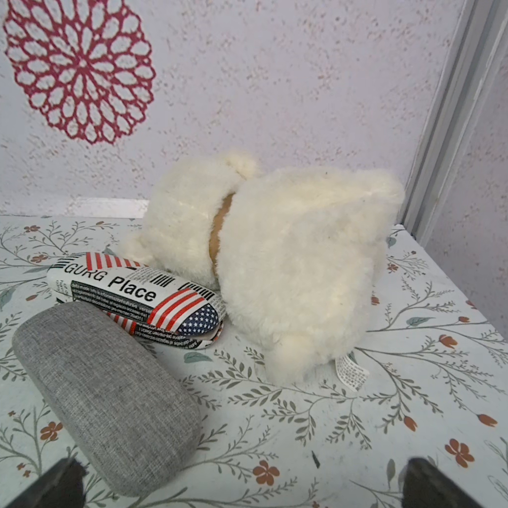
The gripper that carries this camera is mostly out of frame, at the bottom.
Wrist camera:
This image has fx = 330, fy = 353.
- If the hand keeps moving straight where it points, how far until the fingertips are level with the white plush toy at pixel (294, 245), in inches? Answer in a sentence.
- The forward offset of the white plush toy at pixel (294, 245) from the gripper's fingertips along the approach axis is 6.0 in.
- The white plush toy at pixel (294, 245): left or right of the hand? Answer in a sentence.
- Compared with the jaws, the white plush toy at pixel (294, 245) is off to the right.
